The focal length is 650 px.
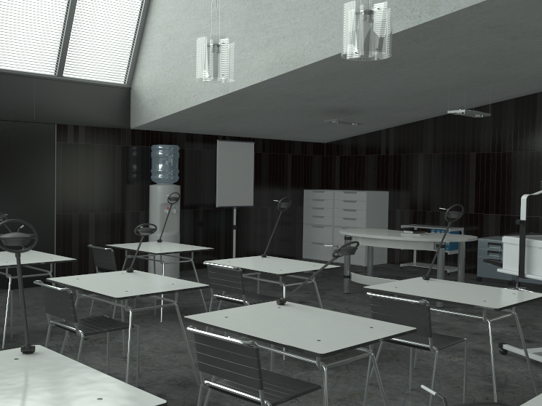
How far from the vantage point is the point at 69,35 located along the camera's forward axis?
763 cm

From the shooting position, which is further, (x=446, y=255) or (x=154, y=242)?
(x=446, y=255)

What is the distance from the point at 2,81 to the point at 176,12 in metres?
2.21

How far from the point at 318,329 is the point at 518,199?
681 cm

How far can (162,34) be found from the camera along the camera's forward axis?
801cm

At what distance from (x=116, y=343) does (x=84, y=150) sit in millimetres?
3541

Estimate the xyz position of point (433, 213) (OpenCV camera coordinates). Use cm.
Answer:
(245, 16, 994)

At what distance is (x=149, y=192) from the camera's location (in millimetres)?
8511

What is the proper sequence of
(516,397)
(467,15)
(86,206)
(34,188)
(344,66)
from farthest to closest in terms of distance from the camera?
(86,206), (34,188), (344,66), (467,15), (516,397)

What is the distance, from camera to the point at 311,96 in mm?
7691

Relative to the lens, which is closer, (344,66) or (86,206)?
(344,66)

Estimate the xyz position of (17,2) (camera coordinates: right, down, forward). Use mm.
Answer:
(-2837, -2251, 7076)

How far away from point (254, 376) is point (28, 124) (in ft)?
19.1

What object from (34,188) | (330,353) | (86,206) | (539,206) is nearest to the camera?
(330,353)

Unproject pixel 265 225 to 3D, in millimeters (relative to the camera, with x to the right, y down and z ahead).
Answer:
(-91, 356, 10385)

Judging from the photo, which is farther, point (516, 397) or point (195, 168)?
point (195, 168)

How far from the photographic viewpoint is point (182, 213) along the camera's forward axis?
30.1 ft

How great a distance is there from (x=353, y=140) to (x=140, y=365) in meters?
7.12

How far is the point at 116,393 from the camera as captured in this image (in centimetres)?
206

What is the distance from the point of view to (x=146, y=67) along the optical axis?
823 cm

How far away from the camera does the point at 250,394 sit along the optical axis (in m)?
2.83

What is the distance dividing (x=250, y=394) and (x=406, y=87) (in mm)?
5643

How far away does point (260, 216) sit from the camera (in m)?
10.3
